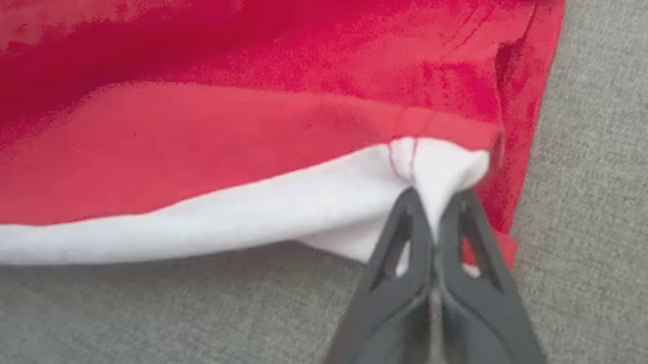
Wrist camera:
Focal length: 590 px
What's the camera's distance to the spot at pixel (69, 180)? Measure in inches.

6.8

How far is the spot at pixel (516, 228) from where the picture was taken? Measure in inches.

5.2

What distance separates the spot at pixel (604, 245) from the camera? Measure in inches.

4.9

So how far away from us is the spot at pixel (198, 208) in this picture? Measure in inches.

5.6

Tell me the distance between the spot at pixel (69, 180) and the spot at pixel (186, 226). Measure in inches.

1.9

